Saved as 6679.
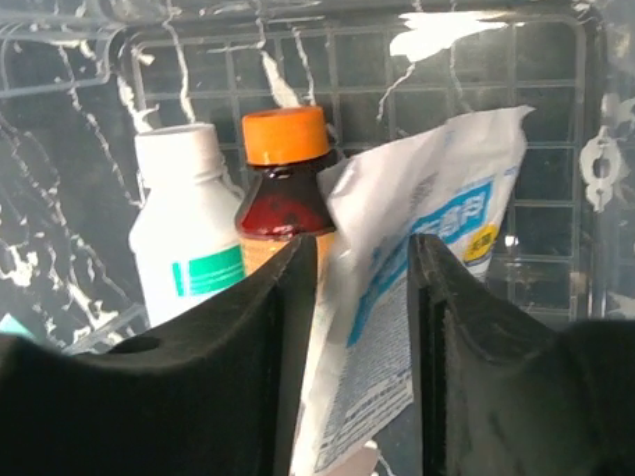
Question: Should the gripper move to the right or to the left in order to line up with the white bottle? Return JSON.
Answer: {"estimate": "left"}

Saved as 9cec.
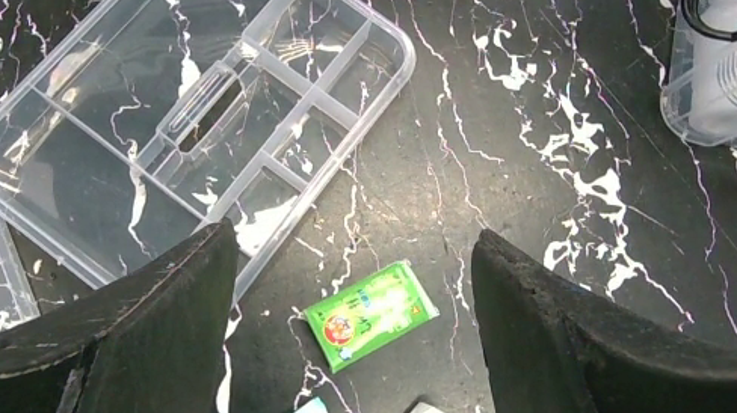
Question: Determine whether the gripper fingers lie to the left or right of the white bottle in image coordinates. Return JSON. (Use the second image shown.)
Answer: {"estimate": "left"}

